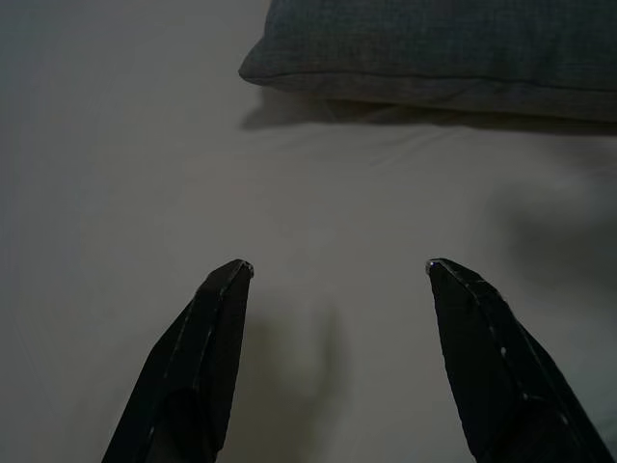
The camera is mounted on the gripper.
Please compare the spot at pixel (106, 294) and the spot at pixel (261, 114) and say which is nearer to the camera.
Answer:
the spot at pixel (106, 294)
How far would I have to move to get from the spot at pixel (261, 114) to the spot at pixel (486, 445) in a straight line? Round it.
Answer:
33 cm
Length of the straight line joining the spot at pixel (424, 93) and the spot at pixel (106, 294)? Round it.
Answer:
28 cm
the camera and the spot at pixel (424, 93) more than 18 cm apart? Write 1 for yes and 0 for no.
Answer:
1
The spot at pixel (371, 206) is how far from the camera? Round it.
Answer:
31 cm
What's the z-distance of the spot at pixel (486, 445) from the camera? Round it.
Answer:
8 cm
